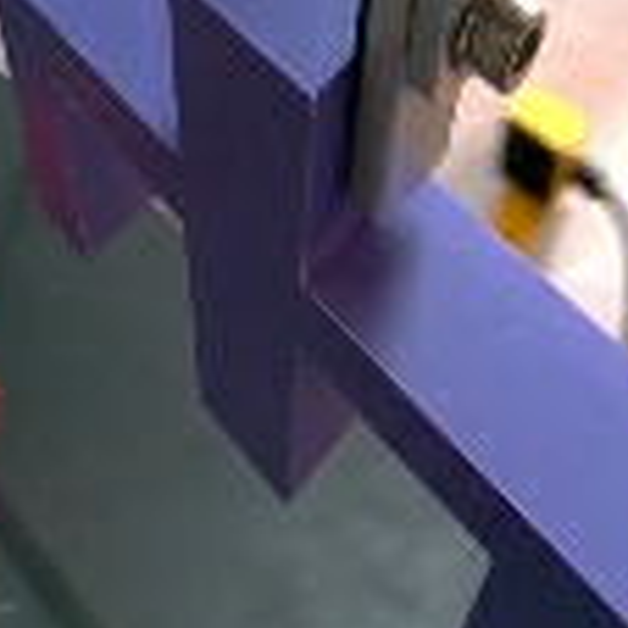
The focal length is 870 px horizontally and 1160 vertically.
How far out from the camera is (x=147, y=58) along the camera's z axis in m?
0.168

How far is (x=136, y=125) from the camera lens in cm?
16.4

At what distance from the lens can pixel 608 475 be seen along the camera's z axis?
137mm

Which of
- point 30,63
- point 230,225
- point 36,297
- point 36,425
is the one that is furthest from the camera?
point 36,297

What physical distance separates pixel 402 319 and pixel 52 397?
463 millimetres

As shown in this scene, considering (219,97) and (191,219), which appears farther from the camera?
(191,219)

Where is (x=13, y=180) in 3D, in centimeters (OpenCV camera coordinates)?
(-22.8, -7.6, 64.5)

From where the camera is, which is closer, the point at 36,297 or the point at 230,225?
the point at 230,225

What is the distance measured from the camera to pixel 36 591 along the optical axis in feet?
1.650

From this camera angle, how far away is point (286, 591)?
0.504 meters

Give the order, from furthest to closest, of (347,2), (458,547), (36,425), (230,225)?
1. (36,425)
2. (458,547)
3. (230,225)
4. (347,2)

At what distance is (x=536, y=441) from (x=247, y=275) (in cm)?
5.4

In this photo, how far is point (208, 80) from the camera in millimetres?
134

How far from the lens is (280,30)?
0.124 m

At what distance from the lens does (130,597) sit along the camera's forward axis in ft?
1.652

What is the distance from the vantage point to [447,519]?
1.715 feet

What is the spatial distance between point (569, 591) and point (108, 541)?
42.4cm

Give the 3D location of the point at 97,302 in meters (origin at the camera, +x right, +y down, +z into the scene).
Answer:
(-0.152, -0.006, 0.600)

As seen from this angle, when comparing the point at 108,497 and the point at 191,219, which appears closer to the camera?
the point at 191,219

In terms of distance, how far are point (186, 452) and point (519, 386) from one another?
1.387 feet

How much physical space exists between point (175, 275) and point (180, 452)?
4.22 inches

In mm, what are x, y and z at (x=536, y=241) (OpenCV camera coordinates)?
(149, -37, 597)
